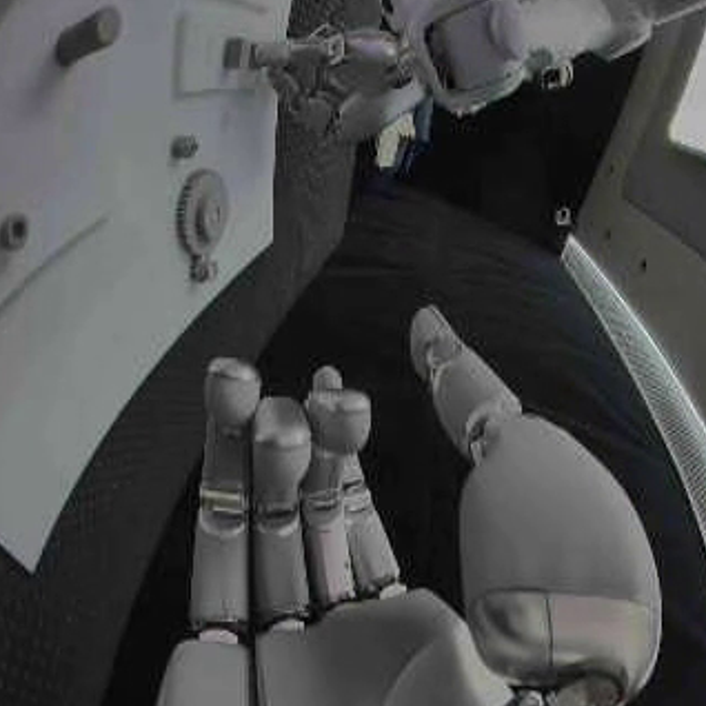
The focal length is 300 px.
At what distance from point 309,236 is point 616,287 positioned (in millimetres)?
2509

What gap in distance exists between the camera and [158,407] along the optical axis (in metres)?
0.257

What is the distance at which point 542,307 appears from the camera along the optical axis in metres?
1.765

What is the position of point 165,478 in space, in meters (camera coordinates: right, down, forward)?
(-0.202, 0.095, 0.274)

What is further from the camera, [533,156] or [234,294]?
[533,156]

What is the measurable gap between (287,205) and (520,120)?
2.786 m

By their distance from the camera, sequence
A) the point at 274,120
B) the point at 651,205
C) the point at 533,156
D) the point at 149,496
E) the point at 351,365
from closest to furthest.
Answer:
the point at 149,496 → the point at 274,120 → the point at 351,365 → the point at 651,205 → the point at 533,156

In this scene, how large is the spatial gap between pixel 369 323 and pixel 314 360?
1.089ft

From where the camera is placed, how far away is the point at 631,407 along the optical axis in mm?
1187

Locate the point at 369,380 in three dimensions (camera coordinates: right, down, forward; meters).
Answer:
(0.058, 0.077, 1.047)

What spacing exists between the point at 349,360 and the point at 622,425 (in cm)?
136.7

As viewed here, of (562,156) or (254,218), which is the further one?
(562,156)

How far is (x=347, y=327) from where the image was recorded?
4.037 ft

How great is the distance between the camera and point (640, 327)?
57.24 inches

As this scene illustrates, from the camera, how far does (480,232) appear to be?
256.8 cm

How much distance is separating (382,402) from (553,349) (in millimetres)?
1105

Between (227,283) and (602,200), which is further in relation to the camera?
(602,200)

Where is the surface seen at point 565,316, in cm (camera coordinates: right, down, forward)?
(147.0, -26.5, 176.6)

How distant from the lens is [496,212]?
2.447 m

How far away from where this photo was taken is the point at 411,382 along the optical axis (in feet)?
3.485

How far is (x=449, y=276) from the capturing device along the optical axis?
176.4 cm

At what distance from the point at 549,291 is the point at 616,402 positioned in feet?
3.355

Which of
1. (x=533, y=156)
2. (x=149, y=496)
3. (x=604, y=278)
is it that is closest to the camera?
(x=149, y=496)
